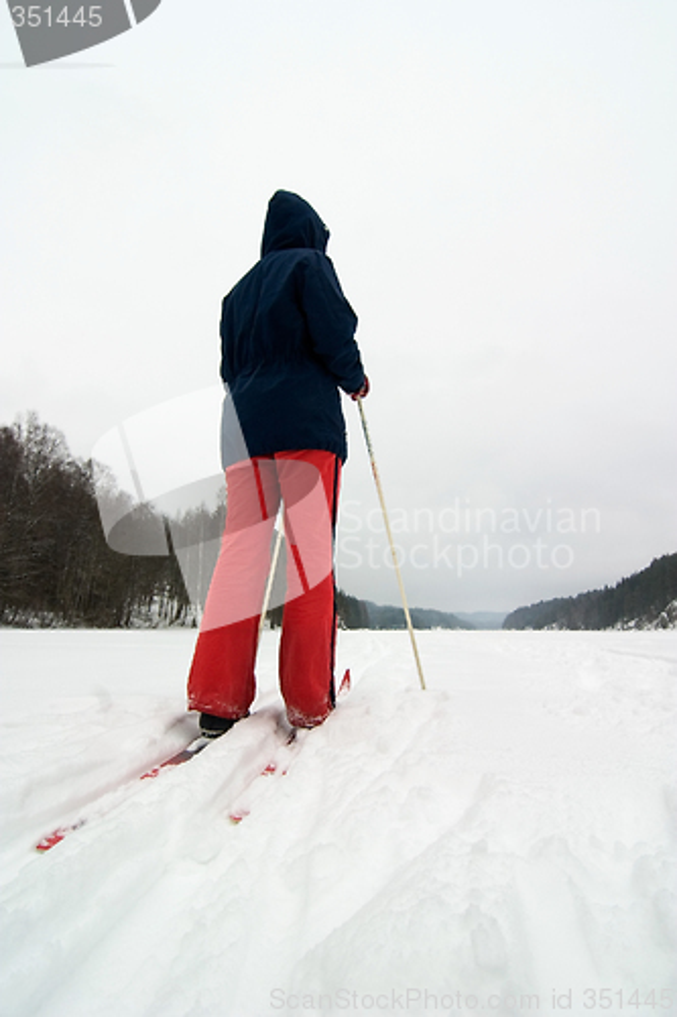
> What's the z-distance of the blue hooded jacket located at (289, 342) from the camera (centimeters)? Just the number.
184
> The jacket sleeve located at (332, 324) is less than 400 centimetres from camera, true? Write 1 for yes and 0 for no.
1
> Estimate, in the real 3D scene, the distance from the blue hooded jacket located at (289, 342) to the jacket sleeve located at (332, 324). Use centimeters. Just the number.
16
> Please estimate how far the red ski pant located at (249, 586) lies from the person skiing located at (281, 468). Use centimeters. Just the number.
40
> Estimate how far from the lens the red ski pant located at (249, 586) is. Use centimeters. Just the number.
171
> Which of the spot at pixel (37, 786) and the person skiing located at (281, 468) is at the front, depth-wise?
spot at pixel (37, 786)
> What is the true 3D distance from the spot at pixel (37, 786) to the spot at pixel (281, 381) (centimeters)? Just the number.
128
